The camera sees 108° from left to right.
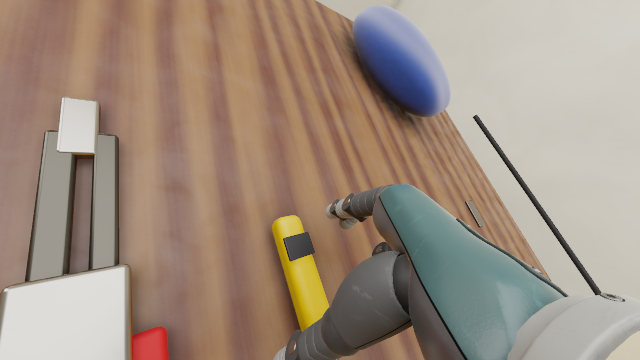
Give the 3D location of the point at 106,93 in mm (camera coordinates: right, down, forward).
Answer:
(-178, -72, 195)

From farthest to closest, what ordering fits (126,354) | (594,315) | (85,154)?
1. (85,154)
2. (126,354)
3. (594,315)

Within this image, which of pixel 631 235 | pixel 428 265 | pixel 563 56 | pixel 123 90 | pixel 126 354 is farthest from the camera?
pixel 563 56

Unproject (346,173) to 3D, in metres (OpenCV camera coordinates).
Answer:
(0.036, -0.009, 0.317)

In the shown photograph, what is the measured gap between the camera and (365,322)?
9.3 cm

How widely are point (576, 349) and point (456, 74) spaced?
1.63m

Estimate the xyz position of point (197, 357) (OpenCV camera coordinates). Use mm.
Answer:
(-79, 114, 150)

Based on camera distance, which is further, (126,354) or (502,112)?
(502,112)

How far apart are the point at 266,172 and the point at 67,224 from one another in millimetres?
147

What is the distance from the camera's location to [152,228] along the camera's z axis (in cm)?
16.9

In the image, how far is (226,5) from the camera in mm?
346

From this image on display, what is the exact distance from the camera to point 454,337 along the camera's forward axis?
62 mm

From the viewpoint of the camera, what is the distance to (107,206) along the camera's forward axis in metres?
0.15

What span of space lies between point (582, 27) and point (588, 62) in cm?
15.1

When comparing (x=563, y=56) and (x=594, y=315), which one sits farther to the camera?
(x=563, y=56)

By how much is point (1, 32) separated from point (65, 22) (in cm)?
4.3

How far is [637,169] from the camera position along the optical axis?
868mm

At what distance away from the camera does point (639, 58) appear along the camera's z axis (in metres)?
0.86

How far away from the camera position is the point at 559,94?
1022 mm

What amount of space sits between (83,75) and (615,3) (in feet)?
5.30

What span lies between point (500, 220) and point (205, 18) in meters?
0.69

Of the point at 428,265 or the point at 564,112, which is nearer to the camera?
the point at 428,265

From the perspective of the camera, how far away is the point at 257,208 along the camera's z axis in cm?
22.2
